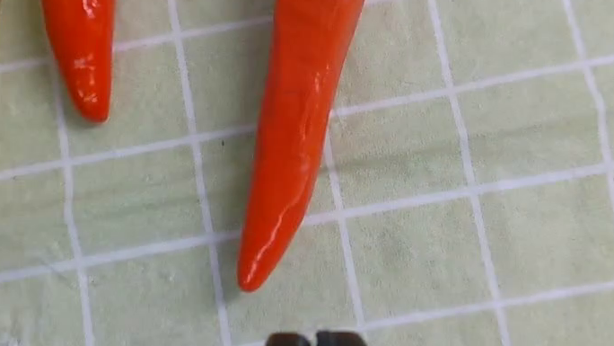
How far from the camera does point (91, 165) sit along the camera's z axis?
0.302 m

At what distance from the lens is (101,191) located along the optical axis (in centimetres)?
30.0

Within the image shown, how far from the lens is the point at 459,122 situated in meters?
0.304

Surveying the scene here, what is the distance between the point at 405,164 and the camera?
302 mm

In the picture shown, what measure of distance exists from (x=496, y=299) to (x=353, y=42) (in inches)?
4.27

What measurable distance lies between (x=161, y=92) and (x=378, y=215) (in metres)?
0.094

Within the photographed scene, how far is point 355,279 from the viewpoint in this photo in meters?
0.295

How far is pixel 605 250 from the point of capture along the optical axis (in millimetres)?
297

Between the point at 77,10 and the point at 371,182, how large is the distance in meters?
0.122

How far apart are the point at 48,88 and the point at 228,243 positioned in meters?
0.090

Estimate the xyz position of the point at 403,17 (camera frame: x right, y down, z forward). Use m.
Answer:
(0.037, -0.059, 0.310)

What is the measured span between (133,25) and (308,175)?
92 mm

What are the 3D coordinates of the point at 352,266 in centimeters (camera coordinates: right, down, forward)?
(1.6, 3.4, 29.6)

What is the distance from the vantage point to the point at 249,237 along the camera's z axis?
0.281m

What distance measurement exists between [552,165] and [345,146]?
0.076 meters

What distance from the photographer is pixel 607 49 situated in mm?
308

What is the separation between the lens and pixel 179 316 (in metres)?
0.293

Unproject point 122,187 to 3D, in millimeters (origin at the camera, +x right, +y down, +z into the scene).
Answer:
(-68, 5, 300)
